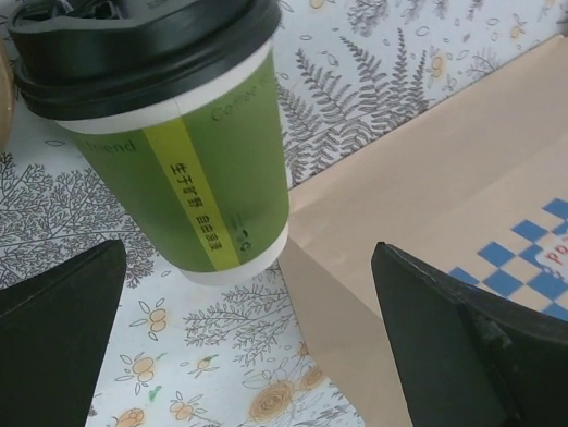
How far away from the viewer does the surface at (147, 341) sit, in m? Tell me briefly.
In camera coordinates, the surface at (147, 341) has a depth of 0.253 m.
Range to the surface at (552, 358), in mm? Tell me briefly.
The surface at (552, 358) sits 65 mm from the camera.
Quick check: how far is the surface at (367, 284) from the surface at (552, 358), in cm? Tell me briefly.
The Euclidean distance from the surface at (367, 284) to the surface at (552, 358) measures 13.6 cm.
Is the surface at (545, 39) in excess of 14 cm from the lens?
yep
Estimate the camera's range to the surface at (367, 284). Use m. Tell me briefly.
Measured from the camera, the surface at (367, 284) is 0.200 m away.
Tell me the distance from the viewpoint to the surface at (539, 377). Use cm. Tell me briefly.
The surface at (539, 377) is at a depth of 6.8 cm.
